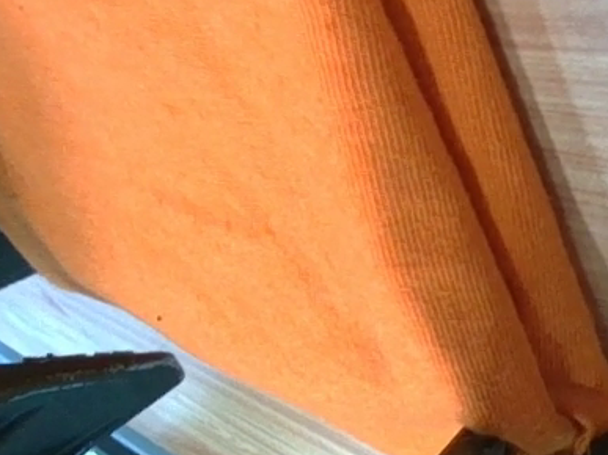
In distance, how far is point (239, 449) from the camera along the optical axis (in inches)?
15.07

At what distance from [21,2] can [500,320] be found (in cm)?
9.1

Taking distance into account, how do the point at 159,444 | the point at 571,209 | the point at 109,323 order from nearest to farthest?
1. the point at 571,209
2. the point at 109,323
3. the point at 159,444

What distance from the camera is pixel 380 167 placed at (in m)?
0.115

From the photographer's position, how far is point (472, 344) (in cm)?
12.5

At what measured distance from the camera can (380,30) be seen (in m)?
0.107

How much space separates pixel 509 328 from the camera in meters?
0.123

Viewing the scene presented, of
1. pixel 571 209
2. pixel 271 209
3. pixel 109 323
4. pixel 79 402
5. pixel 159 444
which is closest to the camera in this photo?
pixel 571 209

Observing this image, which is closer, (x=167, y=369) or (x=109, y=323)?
(x=167, y=369)

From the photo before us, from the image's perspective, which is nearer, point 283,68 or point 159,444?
point 283,68

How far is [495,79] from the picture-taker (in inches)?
4.22

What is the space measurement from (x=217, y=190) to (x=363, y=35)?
56 millimetres

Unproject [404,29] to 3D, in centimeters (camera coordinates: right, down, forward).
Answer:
(1.1, -2.1, 10.8)

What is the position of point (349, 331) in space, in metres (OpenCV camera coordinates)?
(0.007, 0.015, 0.151)

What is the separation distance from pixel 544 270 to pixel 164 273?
0.096 meters

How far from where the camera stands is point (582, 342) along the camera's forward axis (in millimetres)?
123

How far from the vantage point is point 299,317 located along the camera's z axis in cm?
16.2

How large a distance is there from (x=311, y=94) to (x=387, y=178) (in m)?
0.012

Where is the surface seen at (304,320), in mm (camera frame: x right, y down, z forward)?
(1, 15, 162)

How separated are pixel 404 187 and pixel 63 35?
0.070m

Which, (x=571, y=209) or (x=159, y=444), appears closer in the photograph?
(x=571, y=209)

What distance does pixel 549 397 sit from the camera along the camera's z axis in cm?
13.0
